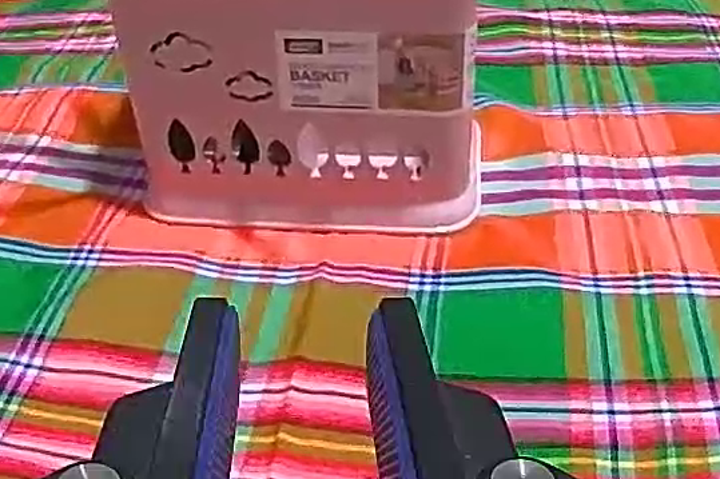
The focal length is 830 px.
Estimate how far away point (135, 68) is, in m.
0.33
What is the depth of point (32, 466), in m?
0.24
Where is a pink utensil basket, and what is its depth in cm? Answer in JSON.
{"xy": [313, 99], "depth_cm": 32.0}
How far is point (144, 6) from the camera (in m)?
0.31
